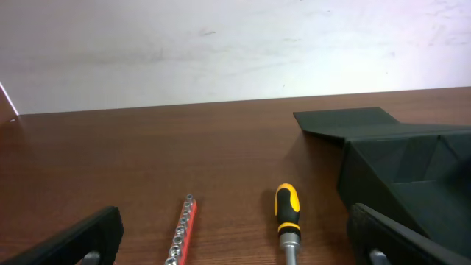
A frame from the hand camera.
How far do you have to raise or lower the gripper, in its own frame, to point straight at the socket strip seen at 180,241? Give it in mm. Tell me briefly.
It's 144 millimetres down.
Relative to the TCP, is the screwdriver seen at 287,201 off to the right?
Yep
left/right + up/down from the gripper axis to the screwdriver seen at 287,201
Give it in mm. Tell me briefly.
Shift 62 millimetres right and 128 millimetres down.
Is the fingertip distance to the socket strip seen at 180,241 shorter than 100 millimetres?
Nope
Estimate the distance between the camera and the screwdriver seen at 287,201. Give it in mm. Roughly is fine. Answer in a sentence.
Seen from the camera, the screwdriver seen at 287,201 lies at a depth of 287 millimetres.
